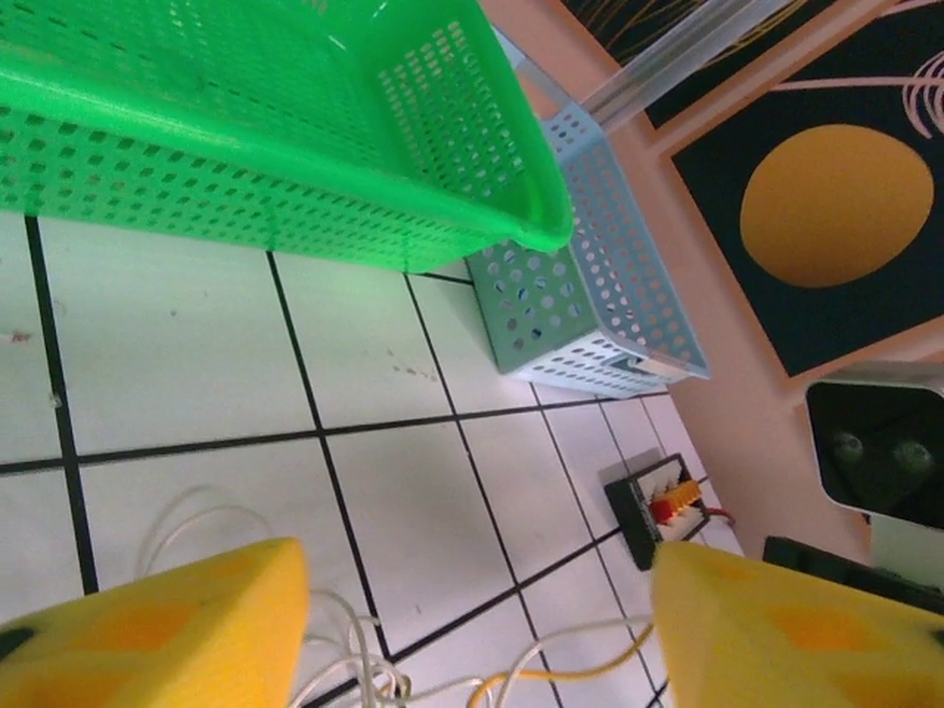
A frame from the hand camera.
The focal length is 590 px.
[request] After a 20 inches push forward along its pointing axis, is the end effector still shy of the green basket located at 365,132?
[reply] no
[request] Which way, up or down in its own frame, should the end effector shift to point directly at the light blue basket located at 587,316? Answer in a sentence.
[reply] It's down in the gripper's frame.
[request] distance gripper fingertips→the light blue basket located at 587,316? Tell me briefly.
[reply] About 10.9 inches.
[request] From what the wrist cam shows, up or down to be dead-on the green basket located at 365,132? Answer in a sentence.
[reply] I'd say up.
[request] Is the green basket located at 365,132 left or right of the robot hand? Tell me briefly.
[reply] Confirmed: left.
